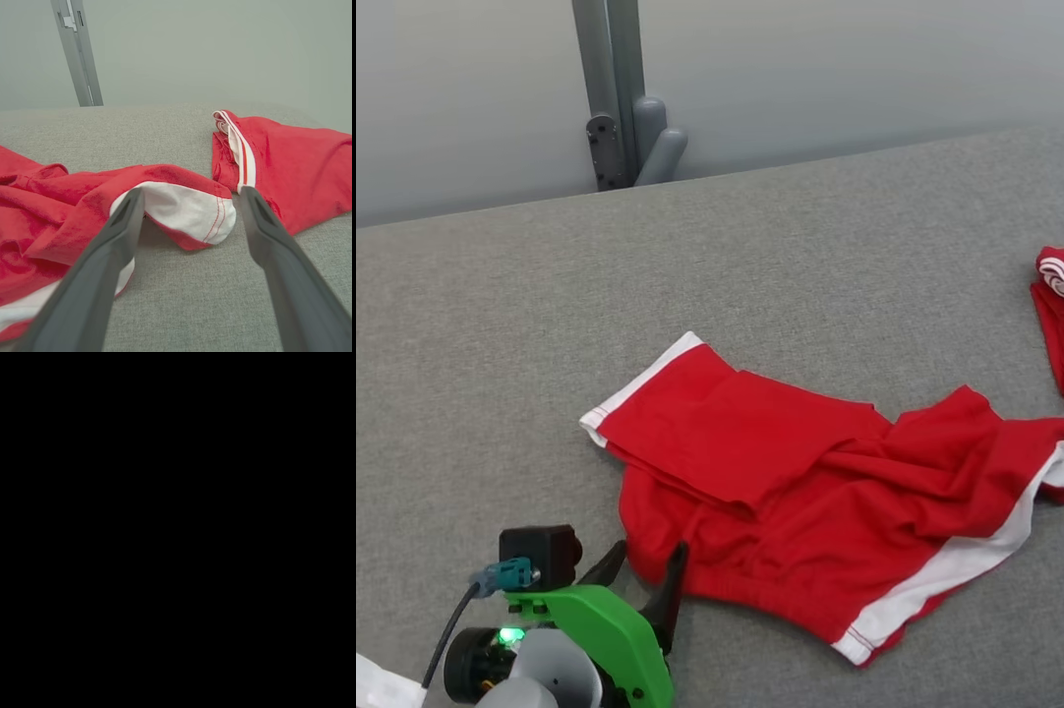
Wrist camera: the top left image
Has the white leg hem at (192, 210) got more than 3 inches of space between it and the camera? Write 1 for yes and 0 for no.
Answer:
1
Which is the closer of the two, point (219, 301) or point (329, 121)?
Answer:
That's point (219, 301).
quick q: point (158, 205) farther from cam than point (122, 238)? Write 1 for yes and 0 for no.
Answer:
1
